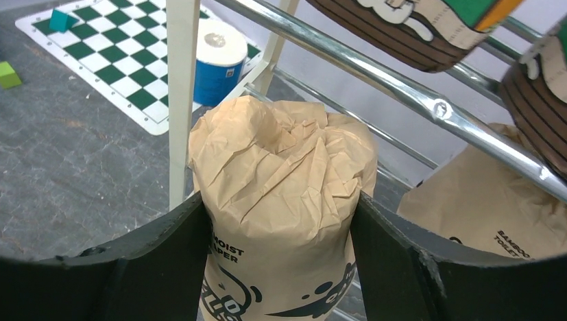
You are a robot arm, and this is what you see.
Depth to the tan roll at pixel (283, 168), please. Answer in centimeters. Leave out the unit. 11.6
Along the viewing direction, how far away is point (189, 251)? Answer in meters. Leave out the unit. 0.104
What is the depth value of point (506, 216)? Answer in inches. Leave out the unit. 7.6
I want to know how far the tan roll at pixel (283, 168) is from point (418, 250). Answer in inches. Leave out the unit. 2.3
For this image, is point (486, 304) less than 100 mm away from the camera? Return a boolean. true
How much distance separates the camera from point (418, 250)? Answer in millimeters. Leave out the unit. 74
